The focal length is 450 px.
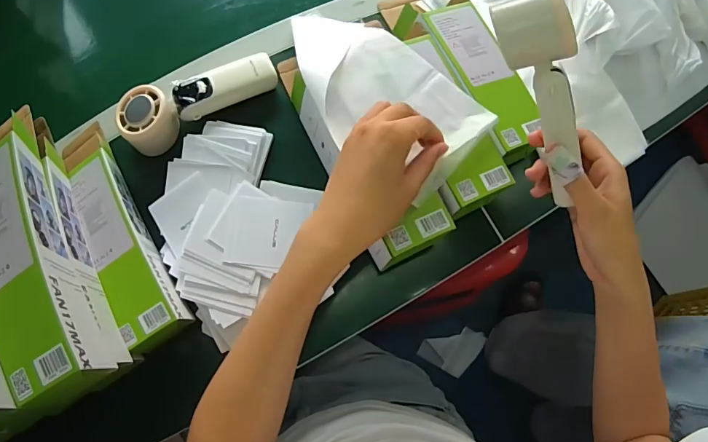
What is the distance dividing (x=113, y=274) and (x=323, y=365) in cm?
29.4

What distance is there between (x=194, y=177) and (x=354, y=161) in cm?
17.7

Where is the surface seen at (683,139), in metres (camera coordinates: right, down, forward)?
(1.089, -0.279, 1.194)

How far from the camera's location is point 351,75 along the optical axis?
1.309 feet

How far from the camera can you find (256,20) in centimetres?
50.5

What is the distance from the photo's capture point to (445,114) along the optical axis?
15.59 inches

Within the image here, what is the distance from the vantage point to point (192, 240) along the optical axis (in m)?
0.393

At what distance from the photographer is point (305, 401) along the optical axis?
0.501 m

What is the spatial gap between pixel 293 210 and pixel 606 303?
0.279m

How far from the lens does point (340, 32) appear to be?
1.406ft

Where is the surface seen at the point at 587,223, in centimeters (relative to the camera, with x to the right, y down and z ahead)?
(16.8, 0.2, 29.4)

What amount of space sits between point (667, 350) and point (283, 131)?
0.559 meters

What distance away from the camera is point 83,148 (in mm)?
425

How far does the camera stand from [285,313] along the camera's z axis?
1.033ft

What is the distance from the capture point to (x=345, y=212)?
0.997 ft

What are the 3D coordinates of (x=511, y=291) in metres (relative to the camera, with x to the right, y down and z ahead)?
(0.405, 0.185, 1.107)
